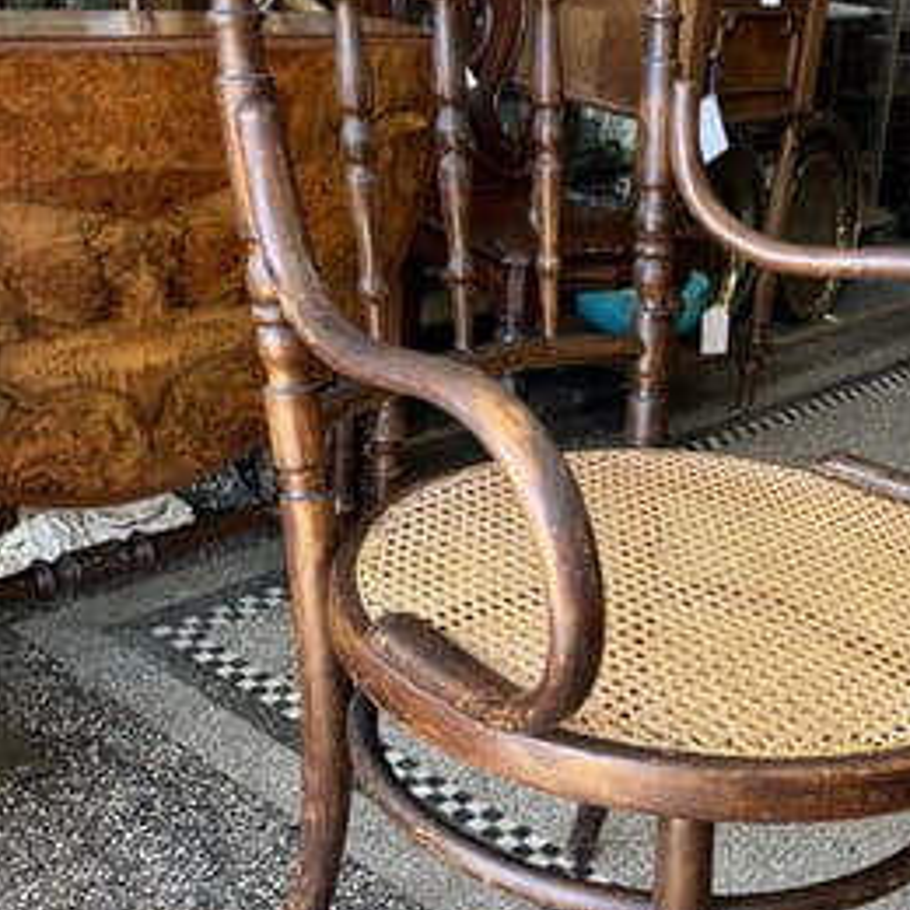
Q1. How far does the camera sit from the woven cane seat in feet?
A1. Roughly 4.7 ft from the viewpoint.

Q2. camera to the chair seat rim at x=694, y=768 distance pls
Report lengths in feet.
A2. It's roughly 4.1 ft from the lens.

Q3. Now determine: the point at x=617, y=712 or the point at x=796, y=554, which is farther from the camera?
A3. The point at x=796, y=554 is more distant.

Q4. Work out how far the curved bentwood arm at x=488, y=428 is from the camera's viewpoint. Report lengths in feet.
A4. Somewhere near 4.0 ft.

Q5. Say the depth of the point at x=530, y=754. Report lengths in feet.
A5. Approximately 4.2 ft.

Q6. How far back from the lens is the point at x=239, y=26 in feet?
A6. It's roughly 4.5 ft from the lens.

Q7. Please give distance of the woven cane seat at x=729, y=607 from the chair seat rim at x=694, y=768. Report lengths in feet.
A7. It comes to 0.6 ft.

